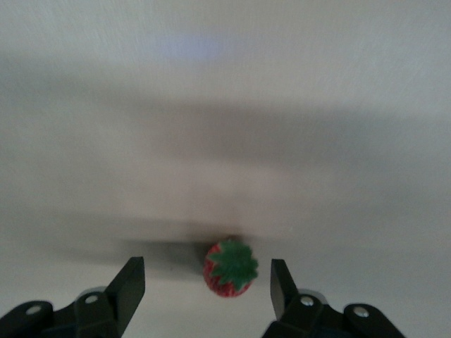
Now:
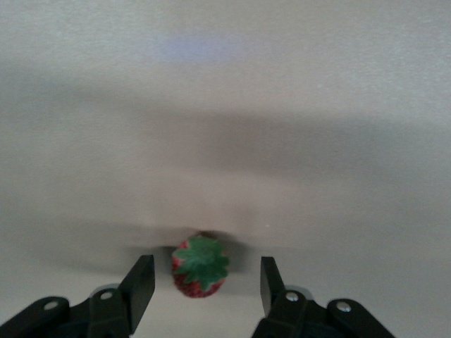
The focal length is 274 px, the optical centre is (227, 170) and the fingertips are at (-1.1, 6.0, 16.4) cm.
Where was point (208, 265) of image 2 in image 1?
[242, 267]
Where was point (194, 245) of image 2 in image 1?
[228, 249]
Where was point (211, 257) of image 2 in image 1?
[243, 260]
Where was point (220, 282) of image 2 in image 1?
[250, 283]
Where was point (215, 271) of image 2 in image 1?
[248, 273]
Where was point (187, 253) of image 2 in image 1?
[221, 256]
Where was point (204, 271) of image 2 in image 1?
[238, 273]
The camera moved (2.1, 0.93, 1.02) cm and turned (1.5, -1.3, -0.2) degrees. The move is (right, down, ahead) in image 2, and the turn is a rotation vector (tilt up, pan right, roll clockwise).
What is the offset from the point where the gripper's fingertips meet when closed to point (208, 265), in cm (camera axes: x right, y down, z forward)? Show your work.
In image 1: (242, 267)
Lens distortion: small
With the camera's turn undone = (242, 267) rotated by (-1.5, 1.3, 0.2) degrees = (248, 275)
Disparity in x = 248 - 208 = 40 px
Pixels from centre = 248 - 227 = 21 px
Depth = (focal length * move right - pixels from centre * move ahead) / disparity = (274 * 2.1 - 21 * 1.02) / 40 = (575.4 - 21.42) / 40 = 553.98 / 40 = 13.8 cm
Right of the camera = (x - centre x) * depth / focal length = (208 - 227) * 13.8 / 274 = -1.0 cm
Down from the camera = (y - centre y) * depth / focal length = (265 - 170) * 13.8 / 274 = 4.8 cm
Offset = (right, down, depth) - fingertips = (-1.0, 4.8, 13.8) - (-1.1, 6.0, 16.4) = (0.1, -1.2, -2.6) cm
Between the fingers? maybe
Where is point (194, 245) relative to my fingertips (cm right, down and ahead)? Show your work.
In image 1: (228, 249)
Lens distortion: small
With the camera's turn undone = (228, 249) rotated by (-1.5, 1.3, 0.2) degrees = (234, 257)
Disparity in x = 234 - 194 = 40 px
Pixels from centre = 234 - 227 = 7 px
Depth = (focal length * move right - pixels from centre * move ahead) / disparity = (274 * 2.1 - 7 * 1.02) / 40 = (575.4 - 7.14) / 40 = 568.26 / 40 = 14.2 cm
Right of the camera = (x - centre x) * depth / focal length = (194 - 227) * 14.2 / 274 = -1.7 cm
Down from the camera = (y - centre y) * depth / focal length = (245 - 170) * 14.2 / 274 = 3.9 cm
Offset = (right, down, depth) - fingertips = (-1.7, 3.9, 14.2) - (-1.1, 6.0, 16.4) = (-0.6, -2.1, -2.2) cm
Between the fingers? no
